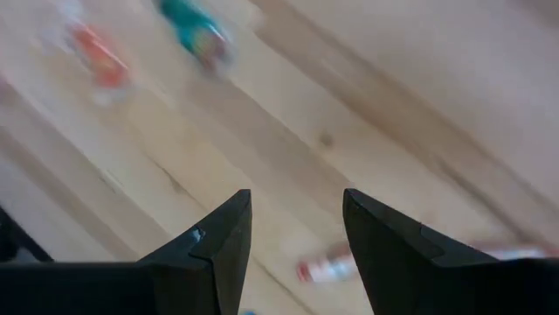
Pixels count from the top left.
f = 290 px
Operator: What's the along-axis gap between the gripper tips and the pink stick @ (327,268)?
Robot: Looks like 2.1 inches.
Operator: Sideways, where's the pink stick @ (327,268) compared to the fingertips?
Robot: About 0.9 inches to the right.
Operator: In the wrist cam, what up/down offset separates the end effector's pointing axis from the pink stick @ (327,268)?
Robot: 3.1 inches down in the wrist view.
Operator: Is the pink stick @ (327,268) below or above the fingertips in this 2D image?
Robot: The pink stick @ (327,268) appears below the fingertips in the 2D image.
